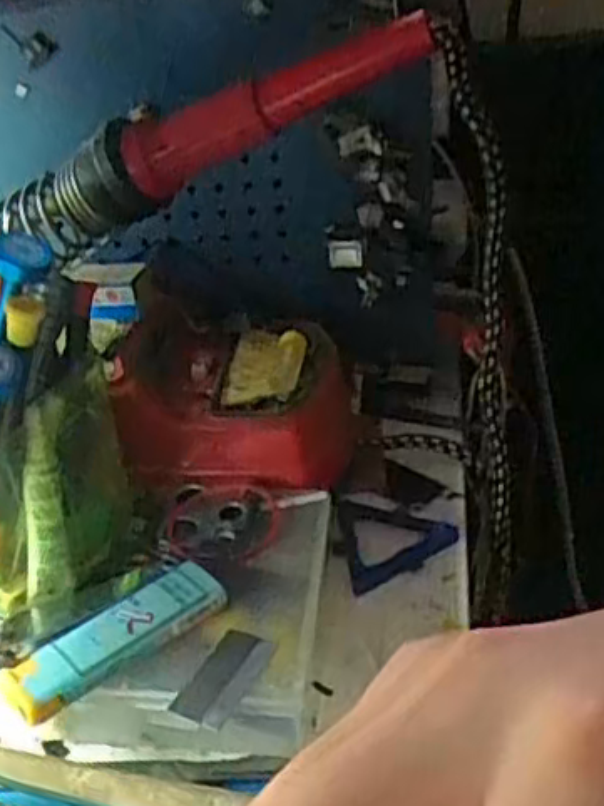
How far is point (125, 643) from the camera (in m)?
0.308
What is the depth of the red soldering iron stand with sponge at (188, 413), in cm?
40.6
